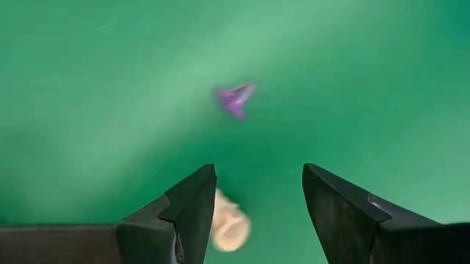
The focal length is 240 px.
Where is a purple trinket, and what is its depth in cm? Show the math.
Pixel: (235, 99)
Opposite edges: (214, 91), (245, 101)
Apparent size = √((245 − 214)² + (101 − 91)²) = 33 px
Actual size ≈ 1.4 cm
Distance = focal length × actual size / apparent size = 240 × 1.4 / 33 = 10.2 cm
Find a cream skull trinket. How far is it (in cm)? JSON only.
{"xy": [229, 224], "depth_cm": 10.5}
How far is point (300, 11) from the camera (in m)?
0.11
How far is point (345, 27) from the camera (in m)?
0.12
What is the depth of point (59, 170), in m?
0.09
